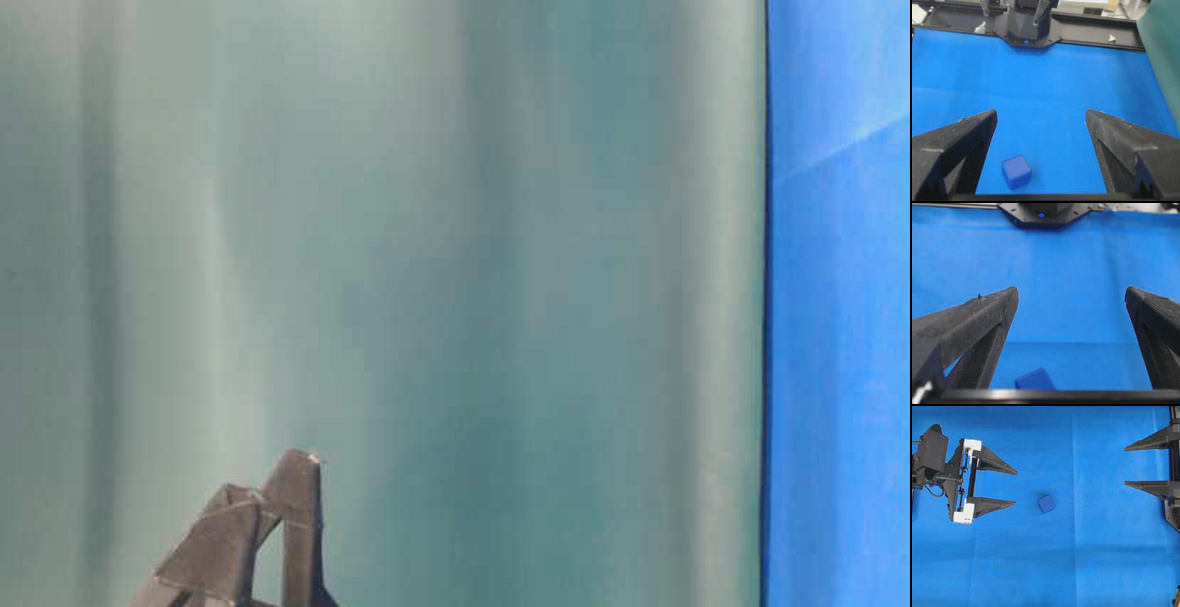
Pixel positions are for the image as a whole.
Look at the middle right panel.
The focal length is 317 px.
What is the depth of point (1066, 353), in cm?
44.3
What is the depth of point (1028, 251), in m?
0.574
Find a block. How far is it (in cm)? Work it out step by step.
Position in the image: (1035, 380)
Endpoints: (1016, 378), (1050, 378)
Size in the image = 1050 - 1016 = 34 px
Real size ≈ 4.1 cm
Depth = focal length · real size / size in the image = 317 · 4.1 / 34 = 38.2 cm
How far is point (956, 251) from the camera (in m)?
0.563
